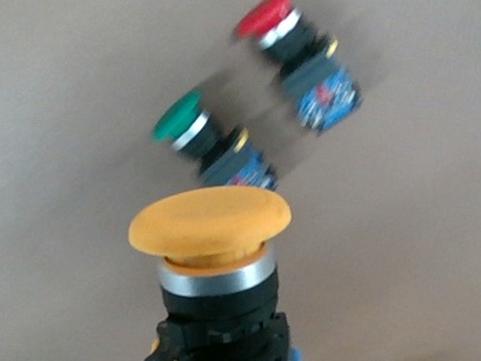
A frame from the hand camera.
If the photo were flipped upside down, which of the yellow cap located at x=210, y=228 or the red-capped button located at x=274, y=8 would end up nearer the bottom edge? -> the red-capped button
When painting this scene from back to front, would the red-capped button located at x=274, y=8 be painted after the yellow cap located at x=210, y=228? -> no
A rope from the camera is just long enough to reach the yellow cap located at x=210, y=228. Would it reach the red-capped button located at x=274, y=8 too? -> no
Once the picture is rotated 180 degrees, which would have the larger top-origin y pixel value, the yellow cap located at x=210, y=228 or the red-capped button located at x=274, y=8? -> the red-capped button
